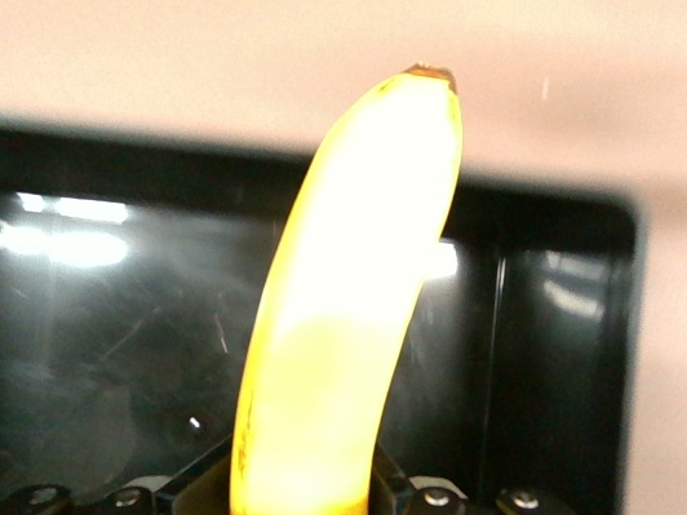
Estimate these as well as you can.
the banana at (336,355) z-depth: 103 mm
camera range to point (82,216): 250 mm
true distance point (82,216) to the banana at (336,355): 201 mm
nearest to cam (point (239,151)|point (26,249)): point (239,151)
